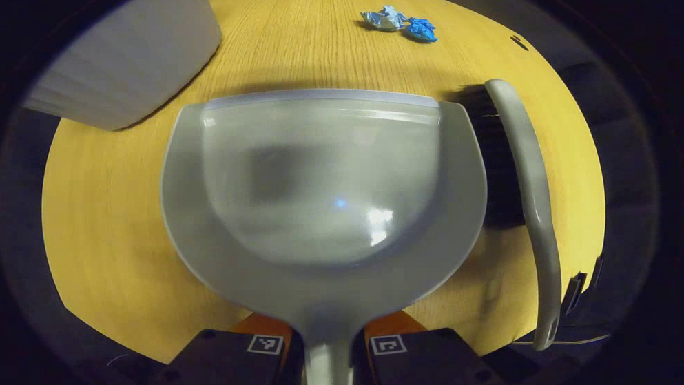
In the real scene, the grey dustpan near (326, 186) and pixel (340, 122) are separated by 5.4cm, point to point.
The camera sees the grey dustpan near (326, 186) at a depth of 15.0cm.
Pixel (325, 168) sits 15.1cm from the camera.
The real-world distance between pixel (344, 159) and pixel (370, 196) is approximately 3.5cm.
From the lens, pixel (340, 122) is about 15.2cm away.
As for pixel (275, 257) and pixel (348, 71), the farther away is pixel (348, 71).
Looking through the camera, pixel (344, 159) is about 15.3cm away.
